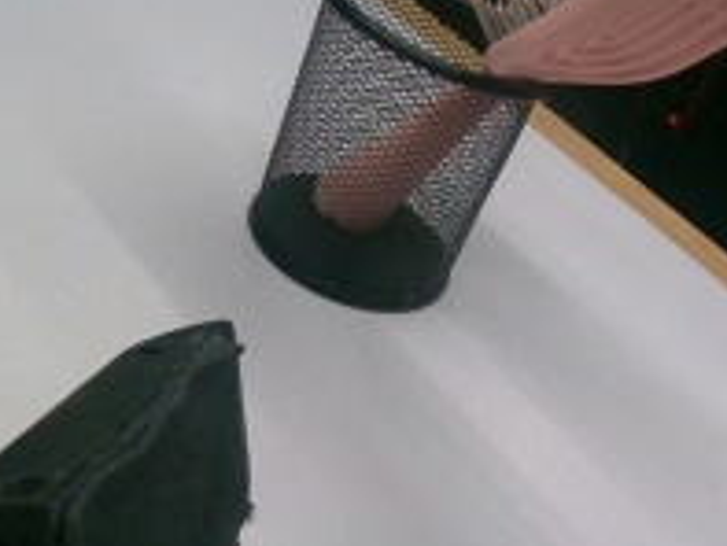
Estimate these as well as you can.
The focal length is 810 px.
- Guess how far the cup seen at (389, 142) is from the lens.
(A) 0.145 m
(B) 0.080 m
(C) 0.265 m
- C
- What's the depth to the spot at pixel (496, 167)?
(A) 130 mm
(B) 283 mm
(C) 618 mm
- B
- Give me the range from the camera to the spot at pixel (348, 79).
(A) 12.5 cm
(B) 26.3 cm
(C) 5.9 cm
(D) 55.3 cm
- B
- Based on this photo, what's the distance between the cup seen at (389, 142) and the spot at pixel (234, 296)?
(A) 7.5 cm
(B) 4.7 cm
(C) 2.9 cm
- A
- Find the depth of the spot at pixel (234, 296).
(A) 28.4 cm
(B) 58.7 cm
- A
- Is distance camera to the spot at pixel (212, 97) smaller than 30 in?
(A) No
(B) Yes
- B
